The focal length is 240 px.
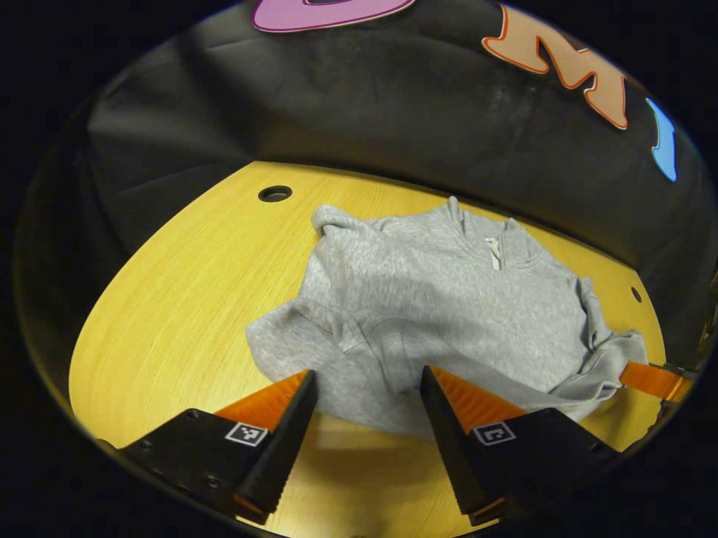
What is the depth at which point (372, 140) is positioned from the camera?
347 millimetres

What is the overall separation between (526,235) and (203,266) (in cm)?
41.8

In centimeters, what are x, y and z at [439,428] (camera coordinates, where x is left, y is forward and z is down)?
(-3.8, 8.7, 8.8)

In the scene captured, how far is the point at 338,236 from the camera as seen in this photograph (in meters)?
0.196

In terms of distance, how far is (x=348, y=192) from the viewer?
0.355 m

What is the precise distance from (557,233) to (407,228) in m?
0.349

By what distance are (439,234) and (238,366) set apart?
0.854 ft

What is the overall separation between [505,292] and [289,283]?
219 millimetres

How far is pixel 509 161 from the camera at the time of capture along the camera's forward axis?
296 mm

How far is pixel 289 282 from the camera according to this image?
0.219 m

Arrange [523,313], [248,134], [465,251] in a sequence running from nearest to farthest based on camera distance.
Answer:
[523,313]
[465,251]
[248,134]

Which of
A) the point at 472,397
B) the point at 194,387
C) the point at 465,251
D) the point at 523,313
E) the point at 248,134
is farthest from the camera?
the point at 248,134

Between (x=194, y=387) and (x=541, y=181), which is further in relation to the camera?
(x=541, y=181)

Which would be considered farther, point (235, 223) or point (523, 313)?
point (235, 223)

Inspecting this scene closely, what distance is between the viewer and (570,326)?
0.599 ft

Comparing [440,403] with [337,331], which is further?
[337,331]

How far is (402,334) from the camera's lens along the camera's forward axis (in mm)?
164

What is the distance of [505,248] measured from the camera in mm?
272

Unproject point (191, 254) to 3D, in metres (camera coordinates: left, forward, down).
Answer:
(0.202, 0.236, -0.021)

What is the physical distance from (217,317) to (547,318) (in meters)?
0.326

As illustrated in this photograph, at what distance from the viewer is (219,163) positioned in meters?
0.418

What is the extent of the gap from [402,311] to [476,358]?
78 millimetres

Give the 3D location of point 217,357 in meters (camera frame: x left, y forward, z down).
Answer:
(0.116, 0.157, 0.080)
